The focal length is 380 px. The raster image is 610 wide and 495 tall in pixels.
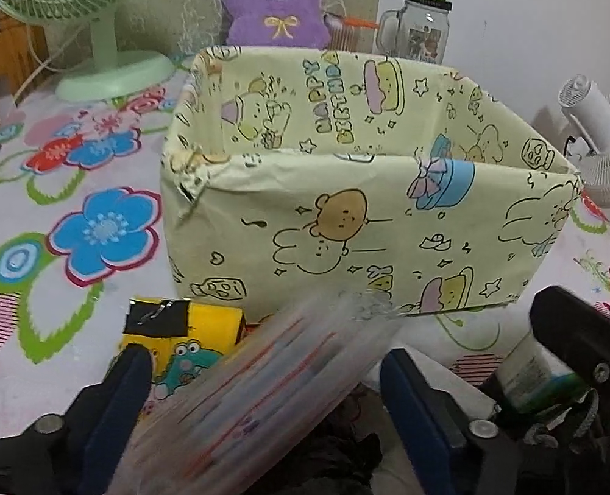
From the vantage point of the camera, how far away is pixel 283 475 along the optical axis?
9.2 cm

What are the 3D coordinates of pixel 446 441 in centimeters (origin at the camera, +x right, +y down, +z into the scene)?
(3.2, 4.1, 7.0)

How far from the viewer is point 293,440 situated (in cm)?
9.8

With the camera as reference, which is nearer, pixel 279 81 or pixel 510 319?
pixel 510 319

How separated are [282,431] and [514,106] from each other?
0.851 metres

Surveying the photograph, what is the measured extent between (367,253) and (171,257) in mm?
78

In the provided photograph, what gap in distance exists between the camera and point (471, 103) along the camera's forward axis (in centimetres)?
23.2

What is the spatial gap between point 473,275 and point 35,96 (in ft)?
1.839

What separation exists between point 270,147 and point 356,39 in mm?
340

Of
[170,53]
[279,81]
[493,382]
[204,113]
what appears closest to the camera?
[493,382]

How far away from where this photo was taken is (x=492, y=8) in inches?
21.41

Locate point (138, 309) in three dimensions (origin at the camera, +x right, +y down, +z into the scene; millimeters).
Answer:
(-70, 27, 147)

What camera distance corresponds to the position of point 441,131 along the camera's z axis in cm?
26.9

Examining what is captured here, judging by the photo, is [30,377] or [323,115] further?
[323,115]

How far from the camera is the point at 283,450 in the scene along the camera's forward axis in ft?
0.315

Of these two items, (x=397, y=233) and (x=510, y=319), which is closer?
(x=397, y=233)

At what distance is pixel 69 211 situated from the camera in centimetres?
23.5

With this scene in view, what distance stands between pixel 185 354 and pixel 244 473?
5.7 centimetres

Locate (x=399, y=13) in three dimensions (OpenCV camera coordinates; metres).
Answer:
(0.144, -0.333, 0.450)

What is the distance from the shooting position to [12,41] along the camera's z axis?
0.386m

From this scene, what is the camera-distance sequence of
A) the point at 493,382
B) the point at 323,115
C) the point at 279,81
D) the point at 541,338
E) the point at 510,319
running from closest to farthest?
the point at 541,338 → the point at 493,382 → the point at 510,319 → the point at 279,81 → the point at 323,115

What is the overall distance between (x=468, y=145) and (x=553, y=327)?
0.178 m

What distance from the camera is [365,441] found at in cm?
12.7
